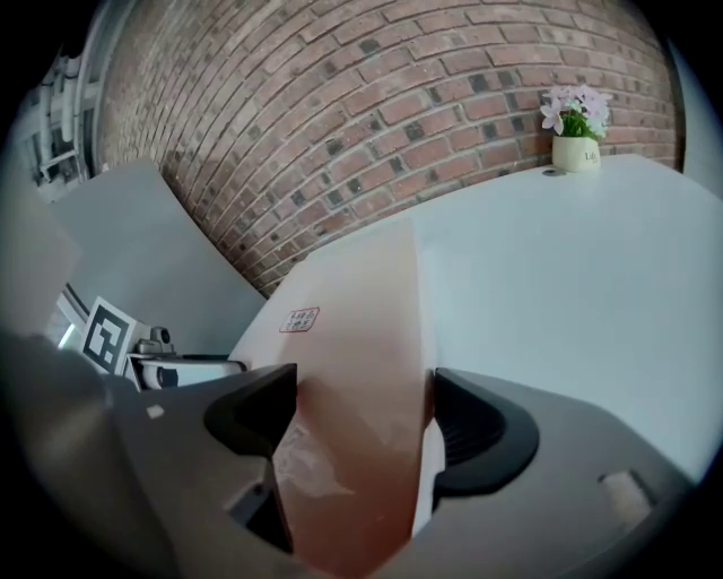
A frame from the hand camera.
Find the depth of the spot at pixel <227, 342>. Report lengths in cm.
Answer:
50.6 cm
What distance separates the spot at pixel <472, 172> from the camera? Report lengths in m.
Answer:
0.333 m
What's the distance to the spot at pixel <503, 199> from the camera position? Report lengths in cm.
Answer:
25.0 cm
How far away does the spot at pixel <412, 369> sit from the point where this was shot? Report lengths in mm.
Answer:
74 mm
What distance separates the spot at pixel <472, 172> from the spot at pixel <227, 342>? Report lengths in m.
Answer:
0.923 m
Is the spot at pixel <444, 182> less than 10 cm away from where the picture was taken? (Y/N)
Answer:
N
